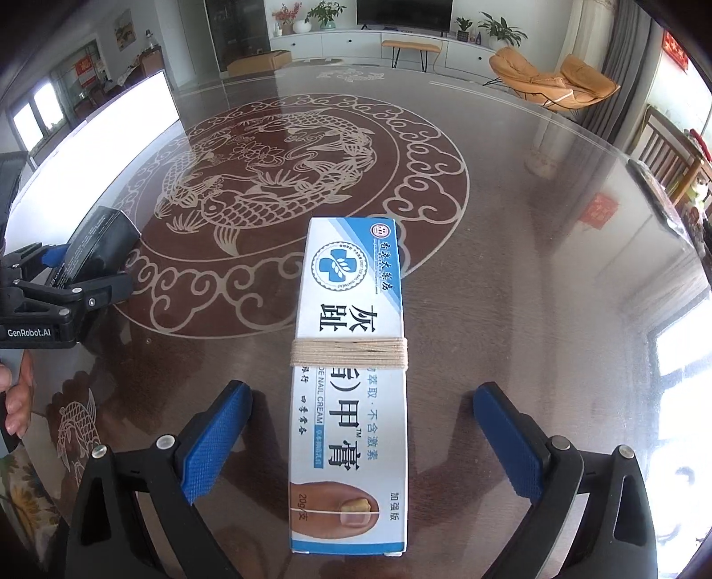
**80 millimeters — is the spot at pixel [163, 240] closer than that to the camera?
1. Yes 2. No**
2

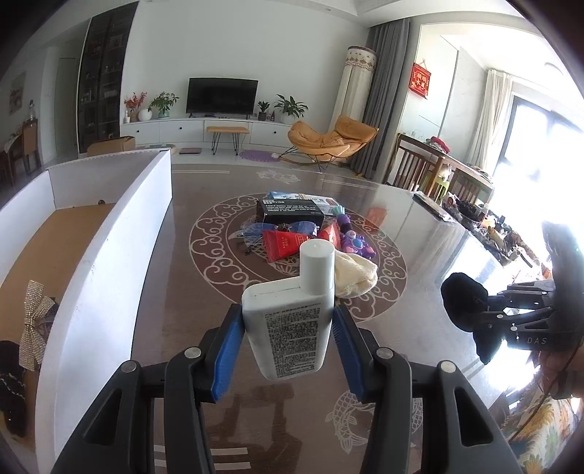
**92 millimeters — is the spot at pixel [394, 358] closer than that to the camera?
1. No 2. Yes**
2

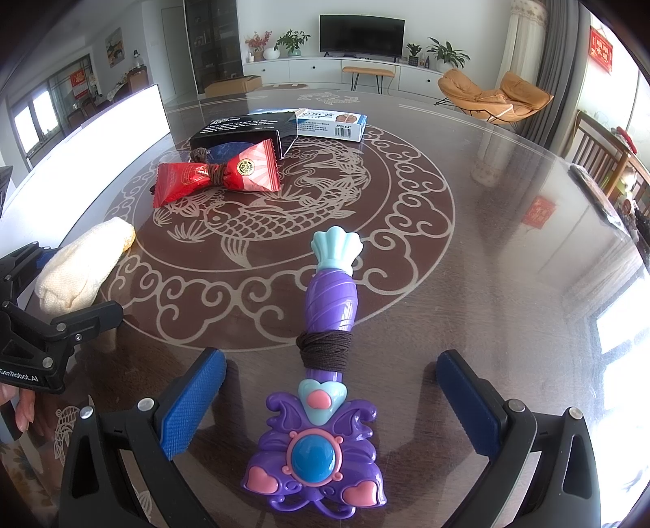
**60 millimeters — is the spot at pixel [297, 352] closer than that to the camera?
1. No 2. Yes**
1

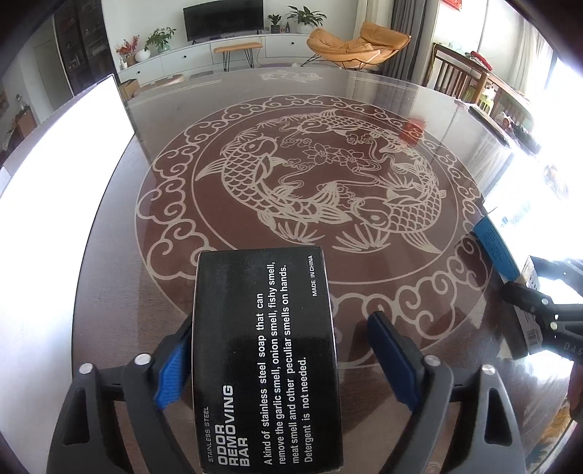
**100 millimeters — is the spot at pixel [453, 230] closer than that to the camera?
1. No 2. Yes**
1

